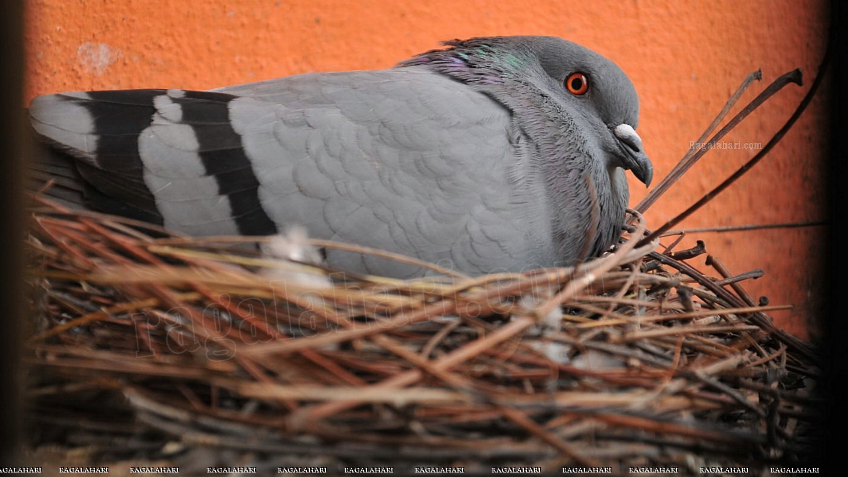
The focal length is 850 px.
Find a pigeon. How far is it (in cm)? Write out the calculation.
Position in the image: (376, 157)
Edges: (44, 166), (645, 157)
Span in the image = sqrt((645 - 44)**2 + (166 - 157)**2) = 601 px
Actual span ~ 27.5 cm
Depth = focal length * actual span / span in the image = 850 * 27.5 / 601 = 38.9 cm
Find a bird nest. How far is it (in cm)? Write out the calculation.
Position in the image: (406, 369)
Edges: (30, 346), (810, 392)
Span in the image = sqrt((810 - 30)**2 + (392 - 346)**2) = 781 px
Actual span ~ 29.5 cm
Depth = focal length * actual span / span in the image = 850 * 29.5 / 781 = 32.1 cm
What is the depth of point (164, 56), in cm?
44.4
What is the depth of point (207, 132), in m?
0.386
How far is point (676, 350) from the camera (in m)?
0.361
